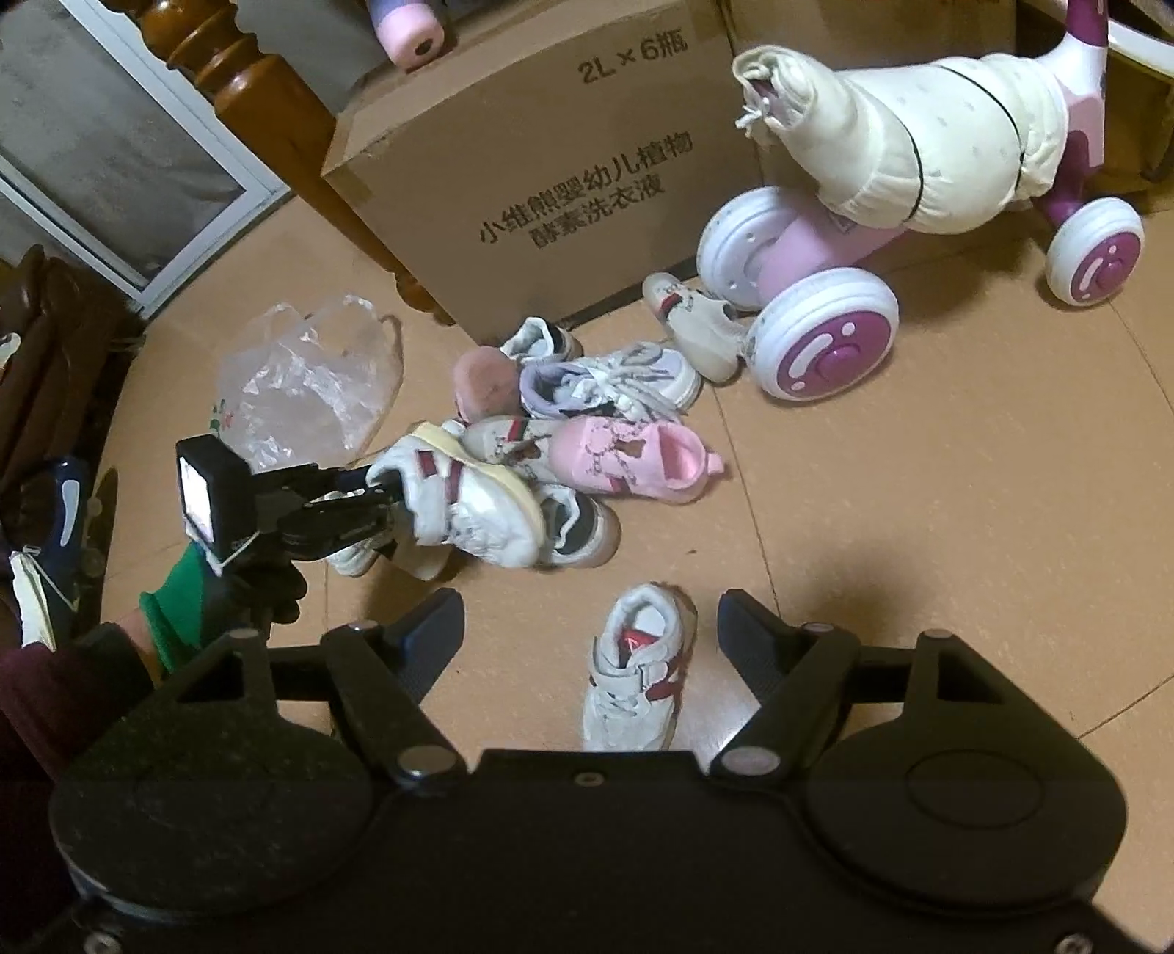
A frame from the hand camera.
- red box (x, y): red box not found
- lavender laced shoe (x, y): (610, 379)
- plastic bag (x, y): (309, 382)
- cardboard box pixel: (558, 169)
